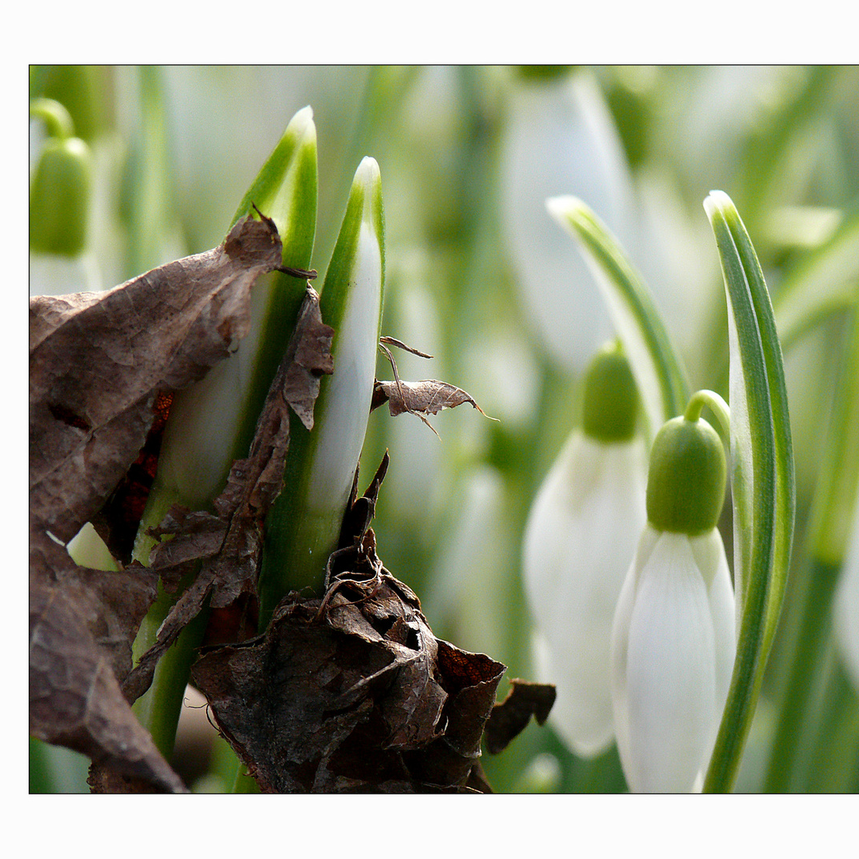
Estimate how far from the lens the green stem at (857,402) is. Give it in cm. roughly 10 centimetres
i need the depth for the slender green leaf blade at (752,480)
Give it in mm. roughly 76 millimetres
